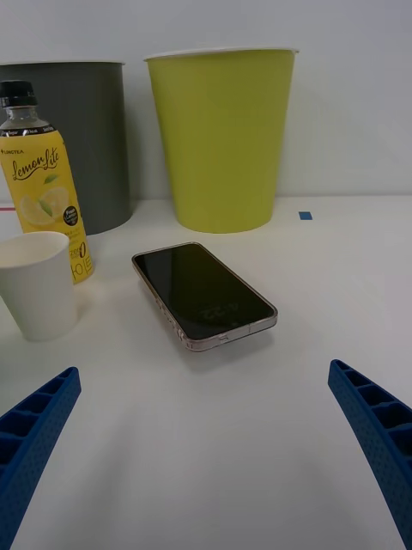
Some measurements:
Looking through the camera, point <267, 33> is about 50.7 centimetres away.
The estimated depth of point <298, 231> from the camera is 49.3 centimetres.
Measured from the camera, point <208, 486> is 18.8 centimetres away.
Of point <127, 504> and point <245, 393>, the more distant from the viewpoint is point <245, 393>.
